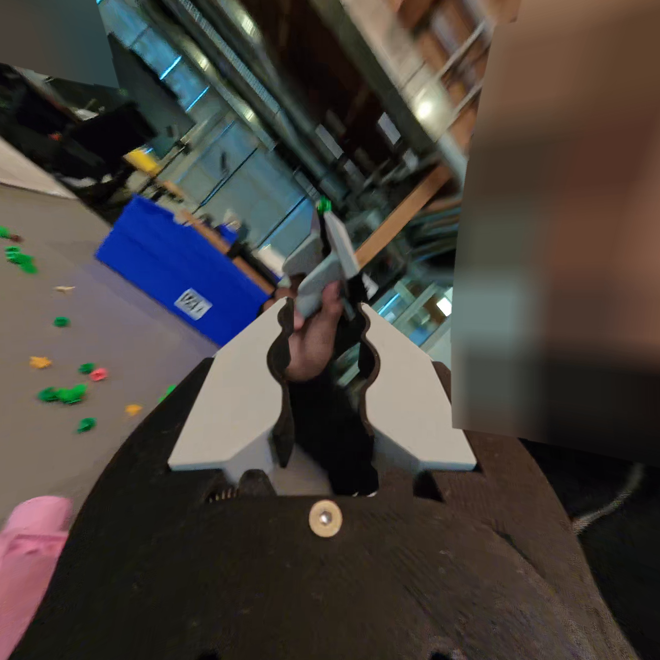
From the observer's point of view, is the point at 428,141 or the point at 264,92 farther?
the point at 264,92

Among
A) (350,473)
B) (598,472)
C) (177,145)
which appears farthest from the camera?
(177,145)

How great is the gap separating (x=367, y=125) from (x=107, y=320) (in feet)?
14.000

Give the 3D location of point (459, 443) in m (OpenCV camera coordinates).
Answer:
(0.032, 0.028, 0.067)

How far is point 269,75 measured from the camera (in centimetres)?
391.4

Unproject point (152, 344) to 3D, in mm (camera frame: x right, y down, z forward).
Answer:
(-200, 16, 312)

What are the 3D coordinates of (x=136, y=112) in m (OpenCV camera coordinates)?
(-1.112, -1.249, 1.590)

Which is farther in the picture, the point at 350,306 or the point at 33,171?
the point at 33,171

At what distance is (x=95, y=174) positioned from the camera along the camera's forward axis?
1859 millimetres

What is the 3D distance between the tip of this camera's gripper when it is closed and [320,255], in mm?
132

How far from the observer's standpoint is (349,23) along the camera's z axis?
2.145 meters

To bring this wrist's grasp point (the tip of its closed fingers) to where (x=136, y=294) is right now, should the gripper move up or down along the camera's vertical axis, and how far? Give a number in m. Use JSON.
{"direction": "up", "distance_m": 0.035}

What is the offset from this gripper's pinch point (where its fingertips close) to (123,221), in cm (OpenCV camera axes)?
(-27.4, -13.0, 21.5)

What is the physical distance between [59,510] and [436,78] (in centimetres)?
321.9

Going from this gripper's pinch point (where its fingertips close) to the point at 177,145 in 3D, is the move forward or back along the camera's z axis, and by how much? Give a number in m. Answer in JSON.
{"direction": "forward", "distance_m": 2.978}

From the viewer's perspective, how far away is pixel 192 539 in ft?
0.155

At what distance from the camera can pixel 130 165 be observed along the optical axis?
3.354 meters

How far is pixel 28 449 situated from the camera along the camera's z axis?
0.144 metres

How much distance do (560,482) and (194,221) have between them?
1.789 m

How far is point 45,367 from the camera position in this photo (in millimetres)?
188

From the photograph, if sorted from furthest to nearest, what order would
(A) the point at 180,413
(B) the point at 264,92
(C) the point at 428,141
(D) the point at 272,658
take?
(B) the point at 264,92, (C) the point at 428,141, (A) the point at 180,413, (D) the point at 272,658

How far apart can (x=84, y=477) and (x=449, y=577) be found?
0.194 metres

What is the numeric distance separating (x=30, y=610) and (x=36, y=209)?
0.483 metres

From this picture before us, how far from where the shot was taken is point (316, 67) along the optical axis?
3.588 metres

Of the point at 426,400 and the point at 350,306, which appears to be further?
the point at 350,306

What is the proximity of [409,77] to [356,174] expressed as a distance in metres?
2.116

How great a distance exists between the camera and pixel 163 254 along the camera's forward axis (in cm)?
39.1
